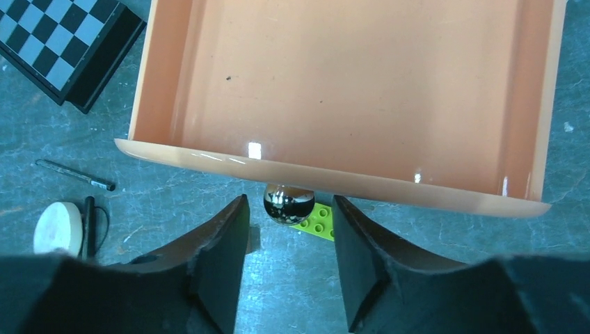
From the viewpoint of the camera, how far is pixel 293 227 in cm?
33.0

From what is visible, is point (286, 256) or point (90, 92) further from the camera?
point (90, 92)

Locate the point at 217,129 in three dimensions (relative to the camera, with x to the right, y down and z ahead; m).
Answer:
(-0.044, -0.022, 0.174)

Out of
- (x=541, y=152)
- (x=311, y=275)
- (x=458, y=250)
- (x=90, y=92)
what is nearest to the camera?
(x=541, y=152)

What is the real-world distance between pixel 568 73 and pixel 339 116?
27.6cm

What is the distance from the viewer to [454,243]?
28.9 cm

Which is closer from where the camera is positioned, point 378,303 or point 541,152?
point 378,303

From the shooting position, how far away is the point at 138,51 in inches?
16.55

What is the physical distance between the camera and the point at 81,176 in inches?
15.95

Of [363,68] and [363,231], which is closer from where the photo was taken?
[363,231]

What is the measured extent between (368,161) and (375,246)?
0.250 ft

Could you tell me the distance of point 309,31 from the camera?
0.17m

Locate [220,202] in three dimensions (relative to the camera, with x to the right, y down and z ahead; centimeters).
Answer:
(-8.7, 4.1, 35.6)

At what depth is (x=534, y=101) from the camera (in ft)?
0.39

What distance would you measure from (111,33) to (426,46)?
0.41 m

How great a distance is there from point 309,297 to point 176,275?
10.99 inches

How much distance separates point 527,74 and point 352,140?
0.08 meters

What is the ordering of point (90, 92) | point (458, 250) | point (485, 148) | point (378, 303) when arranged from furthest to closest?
point (90, 92) → point (458, 250) → point (485, 148) → point (378, 303)

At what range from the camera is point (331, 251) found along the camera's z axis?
31.7 centimetres

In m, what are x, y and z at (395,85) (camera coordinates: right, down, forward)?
(0.052, -0.042, 0.153)

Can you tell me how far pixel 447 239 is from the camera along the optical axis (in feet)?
0.95

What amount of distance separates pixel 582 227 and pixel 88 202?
53.8cm

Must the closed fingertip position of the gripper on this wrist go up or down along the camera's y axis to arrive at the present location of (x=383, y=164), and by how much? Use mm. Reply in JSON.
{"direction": "up", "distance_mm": 18}

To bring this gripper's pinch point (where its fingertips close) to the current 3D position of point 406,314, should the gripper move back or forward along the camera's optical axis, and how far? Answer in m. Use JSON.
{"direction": "back", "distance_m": 0.088}

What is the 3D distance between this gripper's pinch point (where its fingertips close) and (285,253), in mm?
195

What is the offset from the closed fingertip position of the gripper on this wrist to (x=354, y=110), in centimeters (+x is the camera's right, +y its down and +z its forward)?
(3.4, -4.7, 0.8)

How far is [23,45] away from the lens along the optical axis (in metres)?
0.42
